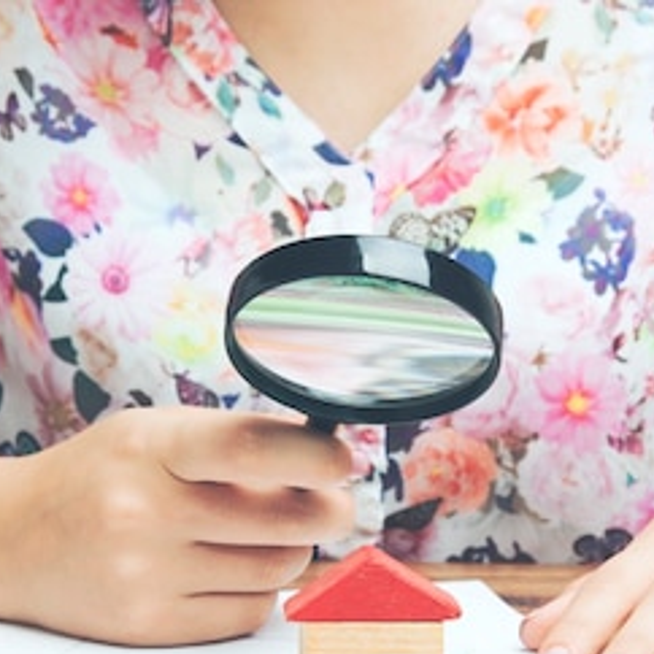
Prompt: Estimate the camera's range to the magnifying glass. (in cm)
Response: ~100.0 centimetres.

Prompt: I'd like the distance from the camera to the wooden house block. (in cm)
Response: ~103.3 centimetres.

